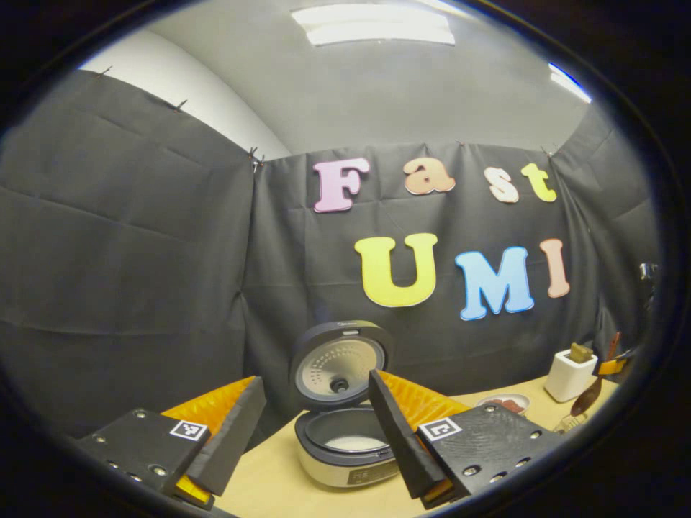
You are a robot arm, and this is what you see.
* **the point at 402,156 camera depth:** 115 centimetres
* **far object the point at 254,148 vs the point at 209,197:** the point at 254,148
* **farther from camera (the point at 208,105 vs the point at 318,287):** the point at 208,105
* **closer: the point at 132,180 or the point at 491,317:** the point at 132,180
